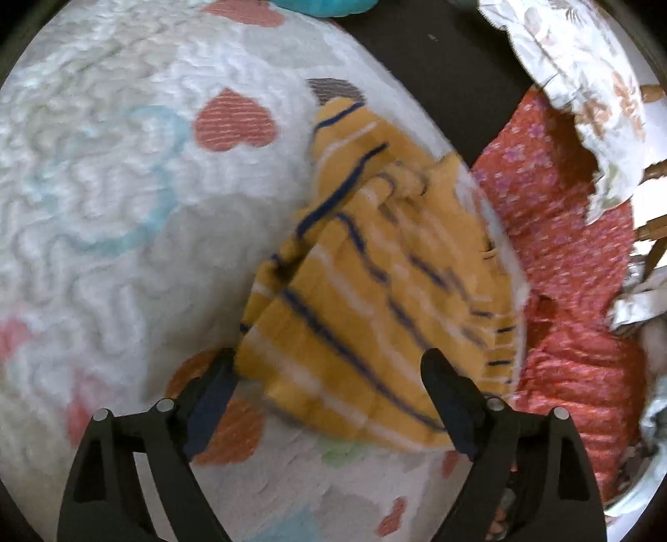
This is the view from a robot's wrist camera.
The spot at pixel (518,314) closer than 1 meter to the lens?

Yes.

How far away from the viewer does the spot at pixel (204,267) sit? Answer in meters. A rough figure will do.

Around 0.11 meters.

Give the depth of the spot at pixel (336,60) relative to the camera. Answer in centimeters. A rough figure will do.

Around 21 centimeters.

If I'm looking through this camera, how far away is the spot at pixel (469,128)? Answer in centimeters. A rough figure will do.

Around 35 centimeters.

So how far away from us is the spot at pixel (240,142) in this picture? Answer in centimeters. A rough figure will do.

Around 14 centimeters.

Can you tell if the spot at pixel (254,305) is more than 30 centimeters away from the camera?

No.

